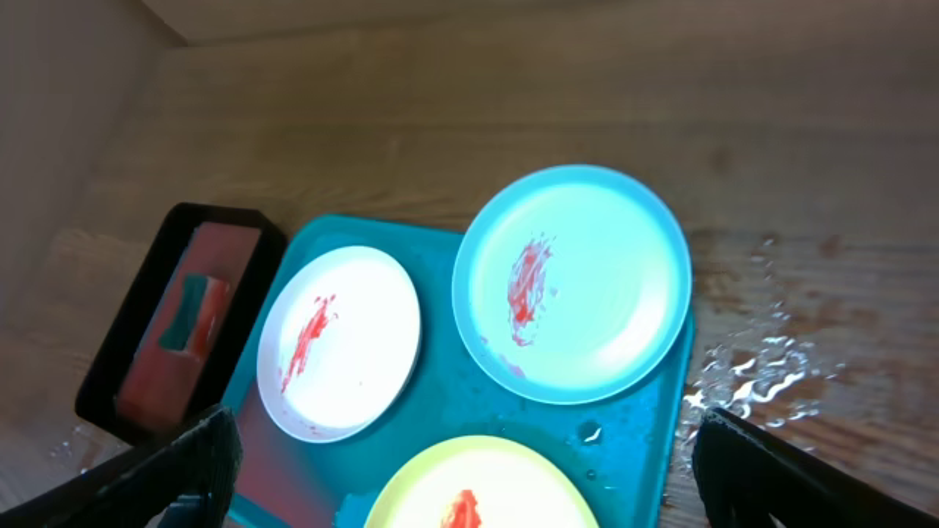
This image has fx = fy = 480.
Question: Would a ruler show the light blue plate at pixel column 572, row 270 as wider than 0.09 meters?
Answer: yep

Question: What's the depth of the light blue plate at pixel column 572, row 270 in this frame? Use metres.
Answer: 0.384 meters

